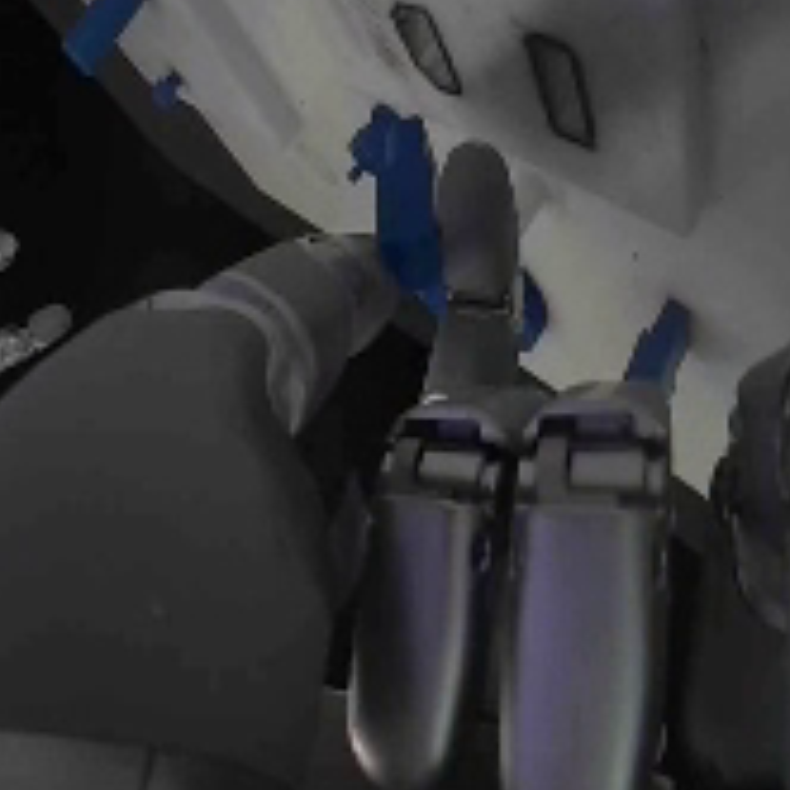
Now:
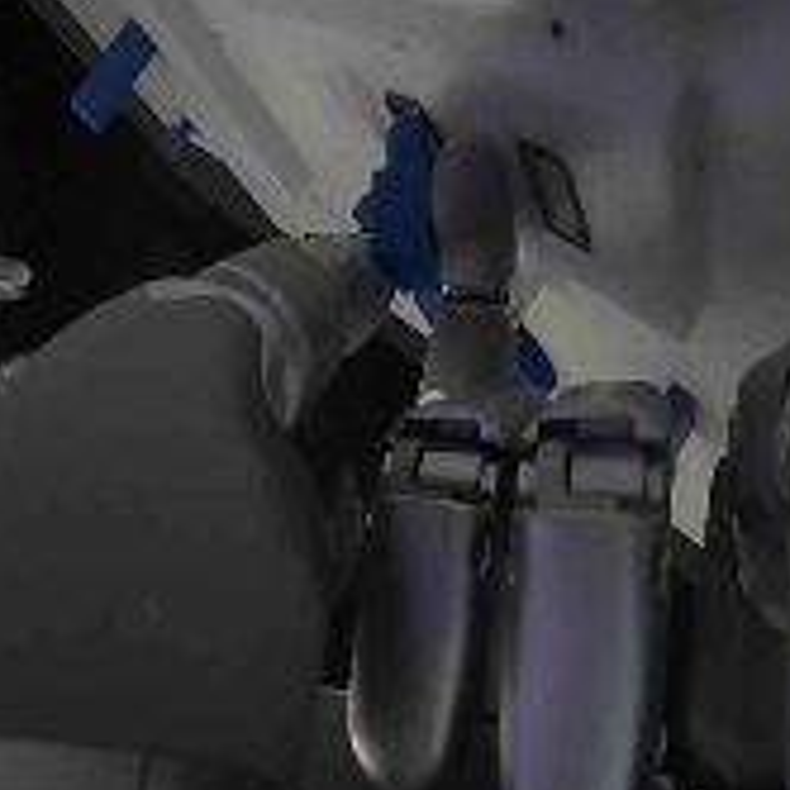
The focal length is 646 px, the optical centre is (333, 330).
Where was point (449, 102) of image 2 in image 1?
[457, 3]
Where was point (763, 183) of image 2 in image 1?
[767, 58]
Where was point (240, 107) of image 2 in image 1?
[232, 49]
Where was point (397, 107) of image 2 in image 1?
[402, 18]
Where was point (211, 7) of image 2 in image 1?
out of view
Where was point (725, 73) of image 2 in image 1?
out of view
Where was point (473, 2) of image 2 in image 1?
out of view
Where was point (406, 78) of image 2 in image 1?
out of view
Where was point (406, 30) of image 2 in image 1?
out of view
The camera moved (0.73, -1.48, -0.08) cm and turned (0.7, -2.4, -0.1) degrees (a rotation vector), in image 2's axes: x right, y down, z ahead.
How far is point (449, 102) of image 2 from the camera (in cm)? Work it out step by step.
Match in image 1: (457, 3)
Lens distortion: too large to triangulate
Estimated depth ≈ 11.8 cm
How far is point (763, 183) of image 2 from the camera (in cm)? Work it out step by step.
Match in image 1: (767, 58)
Lens distortion: too large to triangulate
Estimated depth ≈ 7.9 cm
